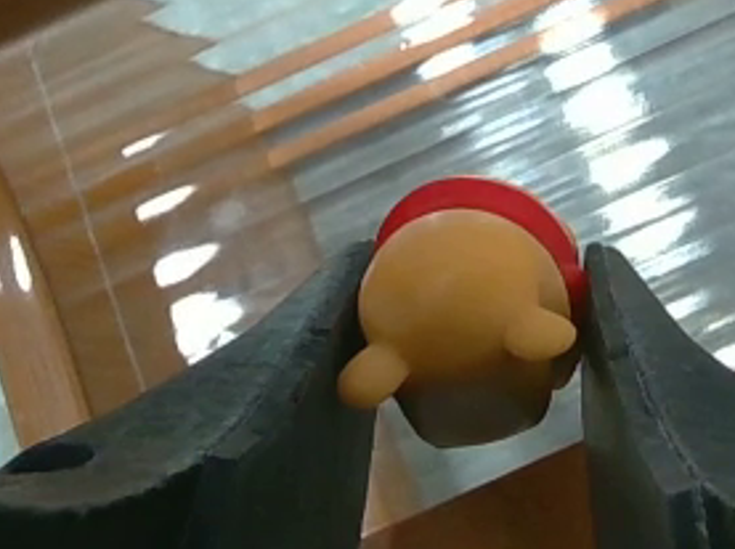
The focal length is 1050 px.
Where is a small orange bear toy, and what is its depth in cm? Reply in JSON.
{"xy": [476, 279], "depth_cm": 11.2}
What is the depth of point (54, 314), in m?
0.142
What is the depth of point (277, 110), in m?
0.313
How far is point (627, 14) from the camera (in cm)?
32.0
